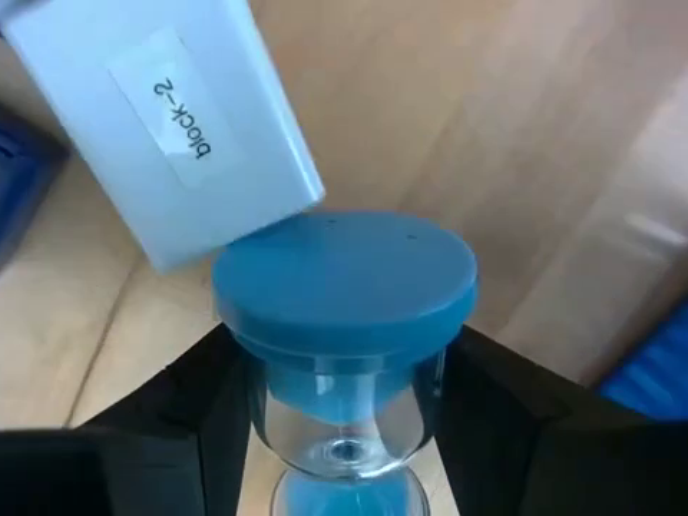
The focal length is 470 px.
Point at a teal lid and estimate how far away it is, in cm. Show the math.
Pixel: (346, 287)
Endpoints: (215, 293), (475, 293)
Apparent span = 475 - 215 = 260 px
True span ≈ 4.1 cm
Depth = focal length · true span / apparent span = 470 · 4.1 / 260 = 7.4 cm
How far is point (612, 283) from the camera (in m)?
0.12
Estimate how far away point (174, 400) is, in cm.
6.5
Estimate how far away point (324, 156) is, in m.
0.10
